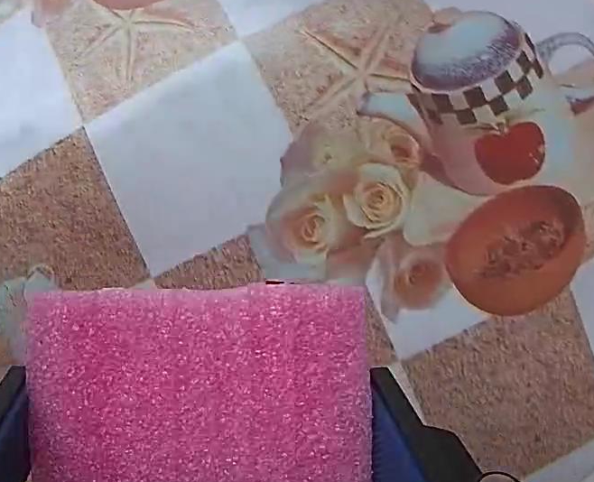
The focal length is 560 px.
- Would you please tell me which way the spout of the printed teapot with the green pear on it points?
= It points left, but the fruit is a red apple.
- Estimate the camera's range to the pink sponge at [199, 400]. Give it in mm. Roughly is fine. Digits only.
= 100
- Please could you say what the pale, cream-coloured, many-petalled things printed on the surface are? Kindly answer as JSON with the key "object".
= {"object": "roses"}
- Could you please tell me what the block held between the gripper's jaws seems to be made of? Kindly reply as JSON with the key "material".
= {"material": "foam"}
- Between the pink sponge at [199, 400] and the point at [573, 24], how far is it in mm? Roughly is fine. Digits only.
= 181
